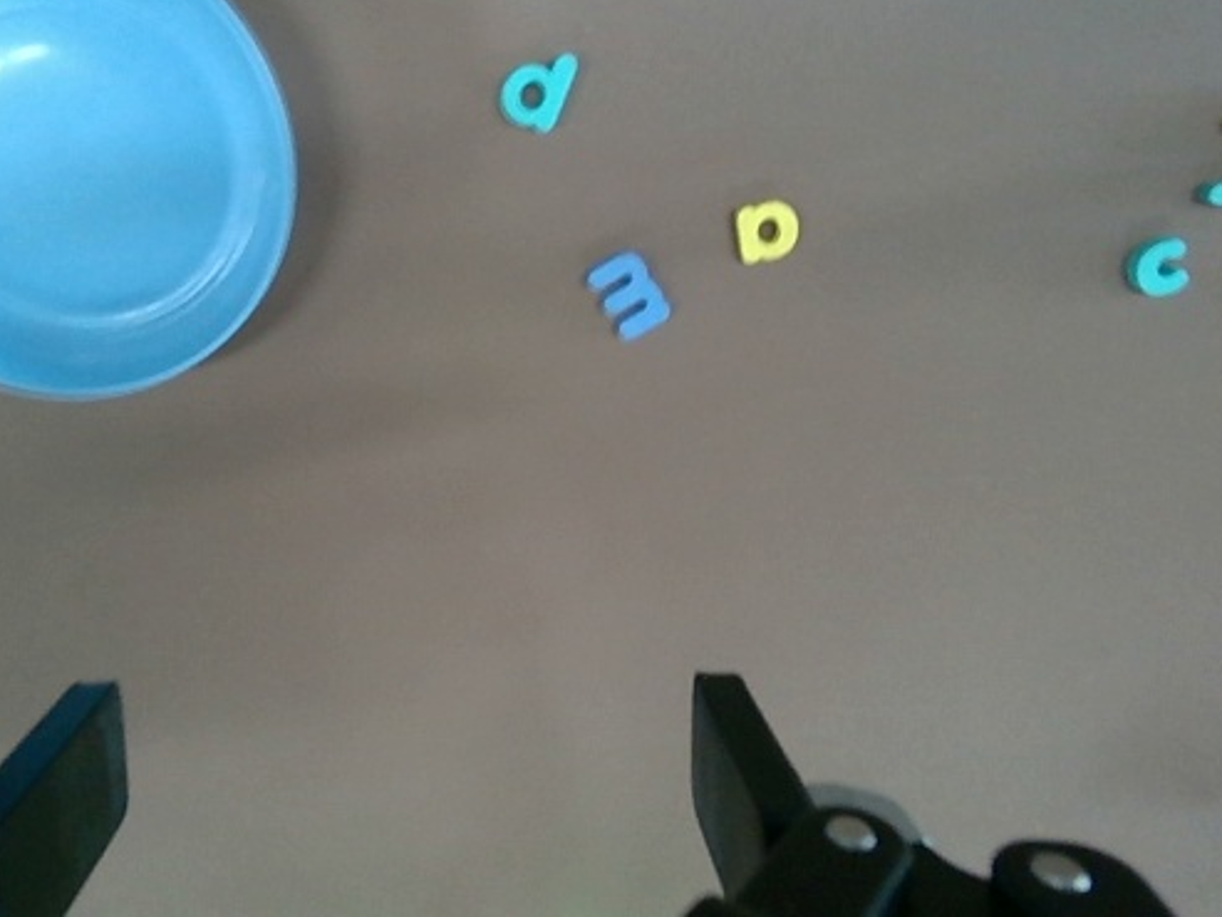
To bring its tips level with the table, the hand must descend 10.7 in.
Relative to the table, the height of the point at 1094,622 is 0.0 in.
